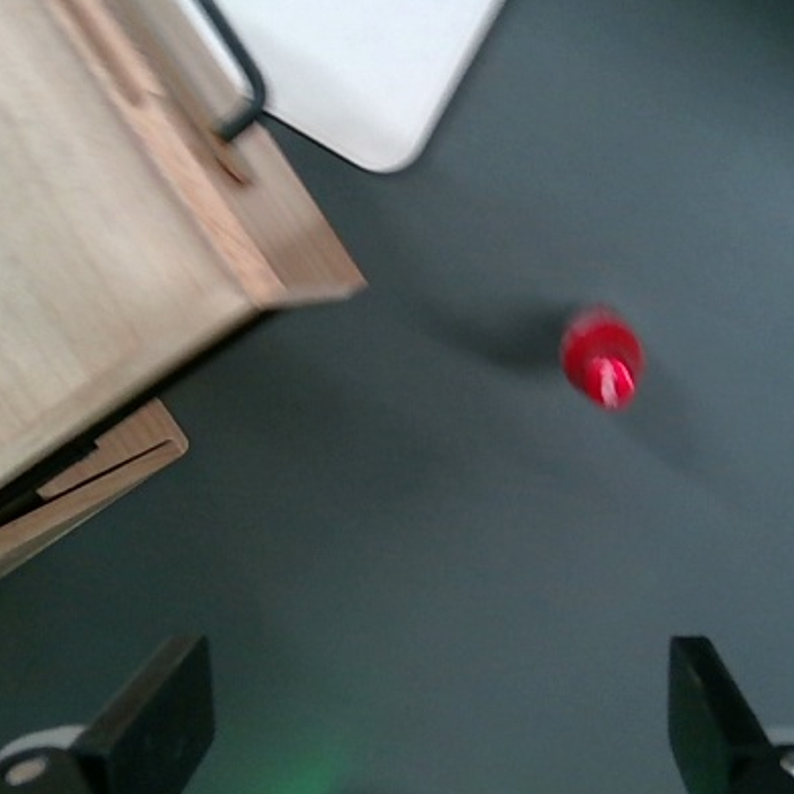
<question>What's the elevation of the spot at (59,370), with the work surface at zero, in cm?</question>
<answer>approx. 26.9 cm</answer>
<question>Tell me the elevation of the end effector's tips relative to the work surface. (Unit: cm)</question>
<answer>approx. 47.3 cm</answer>
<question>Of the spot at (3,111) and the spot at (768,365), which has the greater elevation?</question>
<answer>the spot at (3,111)</answer>
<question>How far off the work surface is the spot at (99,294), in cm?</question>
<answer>approx. 27.0 cm</answer>
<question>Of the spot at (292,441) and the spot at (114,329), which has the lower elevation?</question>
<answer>the spot at (292,441)</answer>
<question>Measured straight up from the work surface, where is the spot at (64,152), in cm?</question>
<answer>approx. 26.6 cm</answer>
